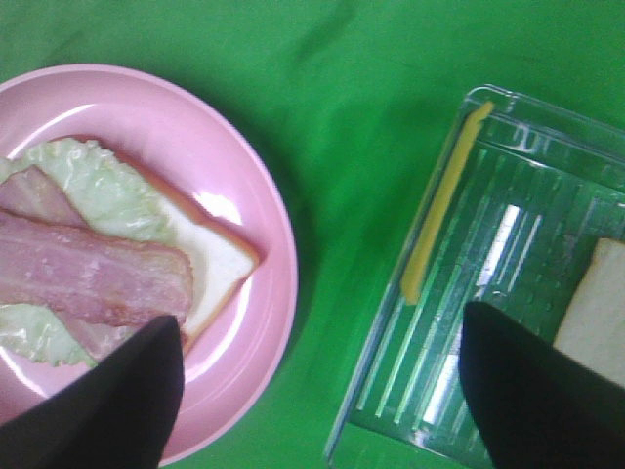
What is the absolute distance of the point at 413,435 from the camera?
0.28 meters

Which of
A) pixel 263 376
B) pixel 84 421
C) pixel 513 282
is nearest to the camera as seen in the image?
pixel 84 421

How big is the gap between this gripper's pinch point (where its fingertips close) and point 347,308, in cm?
16.1

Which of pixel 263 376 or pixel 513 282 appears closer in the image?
pixel 263 376

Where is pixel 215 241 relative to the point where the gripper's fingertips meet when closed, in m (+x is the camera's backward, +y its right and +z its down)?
(-0.136, -0.051, -0.018)

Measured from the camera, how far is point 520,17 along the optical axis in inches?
10.44

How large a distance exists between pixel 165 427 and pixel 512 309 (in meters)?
0.22

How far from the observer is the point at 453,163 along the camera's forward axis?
0.20 m

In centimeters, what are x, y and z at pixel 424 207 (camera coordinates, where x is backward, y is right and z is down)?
(-26.9, 6.2, -0.5)

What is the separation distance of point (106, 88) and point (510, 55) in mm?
217

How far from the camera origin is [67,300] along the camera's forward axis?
259 millimetres

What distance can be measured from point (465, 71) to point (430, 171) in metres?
0.06

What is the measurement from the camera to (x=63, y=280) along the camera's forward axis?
259mm

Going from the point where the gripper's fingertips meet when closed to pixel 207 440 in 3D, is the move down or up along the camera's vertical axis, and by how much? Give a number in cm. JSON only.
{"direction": "down", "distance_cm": 8.4}

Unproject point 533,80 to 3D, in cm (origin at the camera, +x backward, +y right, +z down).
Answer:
(-26.7, 12.0, -7.4)

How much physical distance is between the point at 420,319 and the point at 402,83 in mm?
132

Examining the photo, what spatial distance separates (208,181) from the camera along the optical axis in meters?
0.27

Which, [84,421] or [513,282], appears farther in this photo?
[513,282]

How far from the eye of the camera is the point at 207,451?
288 millimetres

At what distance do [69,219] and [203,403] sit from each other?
0.401 ft

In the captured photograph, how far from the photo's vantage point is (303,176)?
0.28 m

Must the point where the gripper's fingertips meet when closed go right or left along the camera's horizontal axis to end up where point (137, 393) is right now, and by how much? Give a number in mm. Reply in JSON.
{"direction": "left", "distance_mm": 33}

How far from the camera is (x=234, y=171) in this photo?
26.7cm

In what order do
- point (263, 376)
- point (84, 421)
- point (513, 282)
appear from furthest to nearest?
point (513, 282), point (263, 376), point (84, 421)

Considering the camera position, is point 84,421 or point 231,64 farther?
point 231,64

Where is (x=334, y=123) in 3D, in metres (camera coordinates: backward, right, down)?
(-0.273, 0.012, -0.052)

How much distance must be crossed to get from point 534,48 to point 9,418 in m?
0.35
